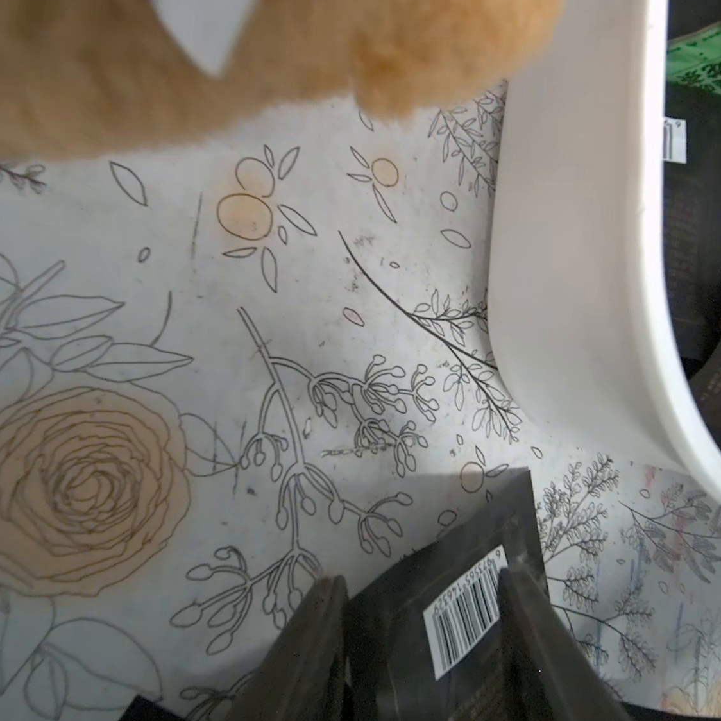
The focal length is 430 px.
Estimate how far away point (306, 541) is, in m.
0.11
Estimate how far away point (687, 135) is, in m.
0.14
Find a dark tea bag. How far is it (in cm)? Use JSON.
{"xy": [702, 115], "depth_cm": 14.6}
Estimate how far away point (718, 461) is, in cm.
8.2
